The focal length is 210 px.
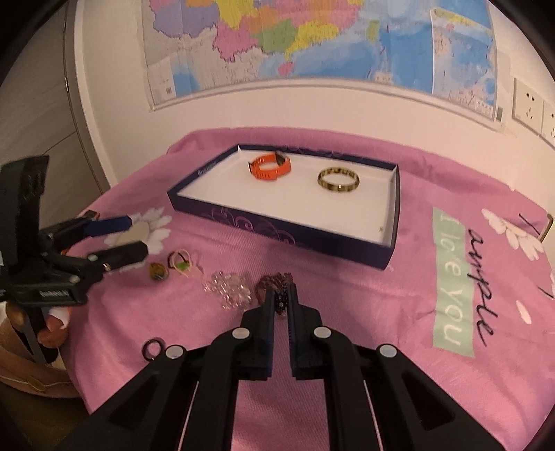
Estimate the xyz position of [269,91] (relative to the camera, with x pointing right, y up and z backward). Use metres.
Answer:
(-0.020, 0.319, -0.376)

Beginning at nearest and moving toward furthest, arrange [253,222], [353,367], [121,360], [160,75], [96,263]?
[353,367]
[96,263]
[121,360]
[253,222]
[160,75]

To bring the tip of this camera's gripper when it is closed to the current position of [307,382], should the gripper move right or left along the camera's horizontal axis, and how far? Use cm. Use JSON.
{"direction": "right", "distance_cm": 1.9}

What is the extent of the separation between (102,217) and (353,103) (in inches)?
21.17

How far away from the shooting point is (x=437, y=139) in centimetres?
27.9

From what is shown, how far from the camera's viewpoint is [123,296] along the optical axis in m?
0.187

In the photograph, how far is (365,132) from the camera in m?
0.349

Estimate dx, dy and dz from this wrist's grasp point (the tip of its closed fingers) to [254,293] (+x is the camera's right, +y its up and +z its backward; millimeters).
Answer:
(-22, -11, -54)

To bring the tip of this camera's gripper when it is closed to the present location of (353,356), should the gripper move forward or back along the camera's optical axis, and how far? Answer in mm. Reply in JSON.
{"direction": "back", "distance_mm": 68}

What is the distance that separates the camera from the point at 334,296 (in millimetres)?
175

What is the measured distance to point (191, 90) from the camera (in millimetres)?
443

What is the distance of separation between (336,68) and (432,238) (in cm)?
33.1

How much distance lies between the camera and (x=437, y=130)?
0.880ft

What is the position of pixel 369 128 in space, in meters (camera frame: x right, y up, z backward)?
(0.174, 0.213, -0.341)

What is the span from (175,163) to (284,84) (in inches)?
12.33

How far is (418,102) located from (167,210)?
18.50 inches

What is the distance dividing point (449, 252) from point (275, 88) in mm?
430

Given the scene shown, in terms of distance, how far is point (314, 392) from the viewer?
11.9cm

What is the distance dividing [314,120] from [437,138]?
0.251 meters

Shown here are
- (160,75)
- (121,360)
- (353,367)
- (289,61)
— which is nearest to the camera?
(353,367)

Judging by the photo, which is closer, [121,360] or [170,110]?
[121,360]

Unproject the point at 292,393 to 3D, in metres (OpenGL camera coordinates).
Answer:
(0.009, -0.107, -0.120)

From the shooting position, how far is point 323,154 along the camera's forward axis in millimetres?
329

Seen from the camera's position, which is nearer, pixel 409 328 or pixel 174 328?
pixel 409 328

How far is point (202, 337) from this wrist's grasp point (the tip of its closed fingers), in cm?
8.3

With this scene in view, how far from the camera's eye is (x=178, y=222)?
275 millimetres
